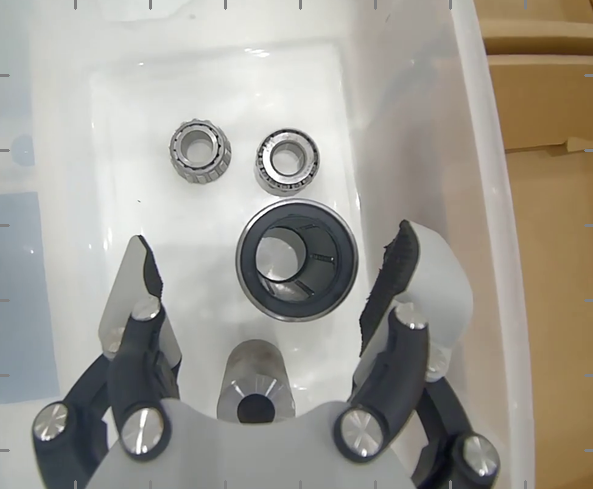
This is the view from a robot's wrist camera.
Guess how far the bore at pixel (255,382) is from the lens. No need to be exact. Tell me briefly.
I'd say 139mm.
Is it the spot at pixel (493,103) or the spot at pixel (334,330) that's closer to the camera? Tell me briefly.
I'd say the spot at pixel (493,103).
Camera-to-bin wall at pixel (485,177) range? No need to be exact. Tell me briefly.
Depth: 103mm.
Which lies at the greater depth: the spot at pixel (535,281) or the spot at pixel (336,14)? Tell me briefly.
The spot at pixel (535,281) is more distant.
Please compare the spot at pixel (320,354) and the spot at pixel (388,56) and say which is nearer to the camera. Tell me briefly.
the spot at pixel (388,56)
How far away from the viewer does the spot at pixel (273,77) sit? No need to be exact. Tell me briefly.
Estimated at 187mm.
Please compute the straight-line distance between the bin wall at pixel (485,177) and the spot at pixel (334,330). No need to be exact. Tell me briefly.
It comes to 127mm.
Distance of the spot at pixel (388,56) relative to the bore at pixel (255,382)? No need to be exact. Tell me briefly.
Best guess: 176mm.
